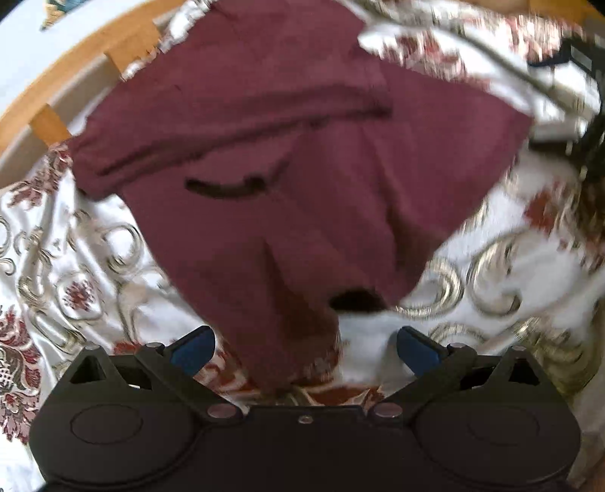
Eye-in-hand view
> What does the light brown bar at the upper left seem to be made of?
Wood
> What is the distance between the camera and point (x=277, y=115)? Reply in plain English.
I'd estimate 9 inches.
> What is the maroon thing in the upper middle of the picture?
A piece of cloth, possibly a garment
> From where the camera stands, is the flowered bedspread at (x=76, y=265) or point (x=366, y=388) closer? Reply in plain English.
Point (x=366, y=388) is the nearer one.
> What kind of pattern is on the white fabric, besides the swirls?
Floral
